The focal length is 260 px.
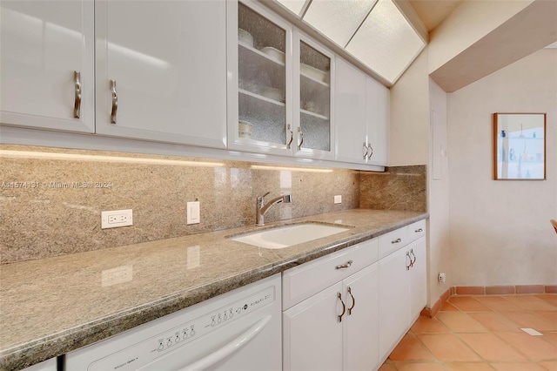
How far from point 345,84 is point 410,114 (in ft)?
2.89

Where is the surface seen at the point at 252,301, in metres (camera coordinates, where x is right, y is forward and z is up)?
(-0.08, 0.83, -0.38)

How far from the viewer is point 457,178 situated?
284 cm

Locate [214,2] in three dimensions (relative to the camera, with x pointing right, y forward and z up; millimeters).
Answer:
(-282, 1127, 807)

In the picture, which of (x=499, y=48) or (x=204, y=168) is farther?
(x=499, y=48)

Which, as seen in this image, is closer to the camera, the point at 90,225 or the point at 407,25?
the point at 90,225

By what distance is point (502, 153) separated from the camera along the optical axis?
109 inches

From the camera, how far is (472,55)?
197cm

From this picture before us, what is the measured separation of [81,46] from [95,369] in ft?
2.87

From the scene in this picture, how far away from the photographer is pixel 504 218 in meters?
2.81

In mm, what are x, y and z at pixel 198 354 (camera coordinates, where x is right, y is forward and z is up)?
(-214, 688, -456)

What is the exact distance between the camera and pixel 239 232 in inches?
55.6

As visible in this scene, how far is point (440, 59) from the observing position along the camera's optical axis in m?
2.15

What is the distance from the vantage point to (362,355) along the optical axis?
55.3 inches

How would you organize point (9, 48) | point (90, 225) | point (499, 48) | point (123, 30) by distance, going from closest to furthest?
point (9, 48)
point (123, 30)
point (90, 225)
point (499, 48)

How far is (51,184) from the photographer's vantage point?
0.95m

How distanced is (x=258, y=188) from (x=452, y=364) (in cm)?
180

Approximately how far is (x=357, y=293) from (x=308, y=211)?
33.8 inches

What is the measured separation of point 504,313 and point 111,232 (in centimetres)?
332

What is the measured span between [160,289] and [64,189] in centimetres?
66

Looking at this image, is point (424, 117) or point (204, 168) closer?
point (204, 168)

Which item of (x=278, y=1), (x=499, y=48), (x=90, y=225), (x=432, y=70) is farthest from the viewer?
(x=432, y=70)

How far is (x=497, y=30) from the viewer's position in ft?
5.43
